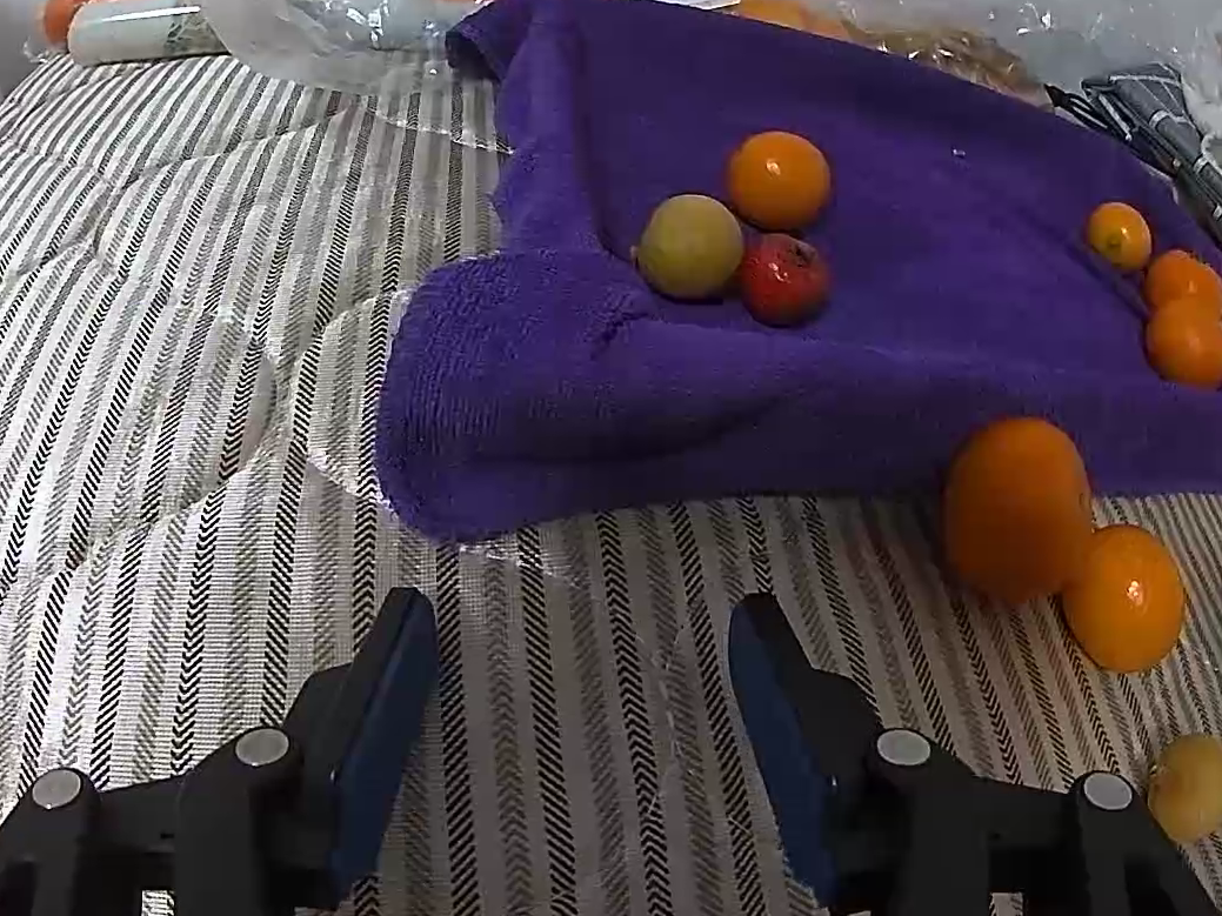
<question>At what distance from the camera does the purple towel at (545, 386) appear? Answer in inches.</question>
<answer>4.6 in</answer>
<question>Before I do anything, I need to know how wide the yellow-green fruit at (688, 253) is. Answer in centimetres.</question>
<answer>2.4 cm</answer>
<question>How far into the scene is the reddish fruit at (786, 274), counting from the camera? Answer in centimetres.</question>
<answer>17.0 cm</answer>
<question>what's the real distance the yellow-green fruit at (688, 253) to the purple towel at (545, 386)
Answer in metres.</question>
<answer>0.069 m</answer>
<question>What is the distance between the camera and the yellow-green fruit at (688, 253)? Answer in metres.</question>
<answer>0.168 m</answer>
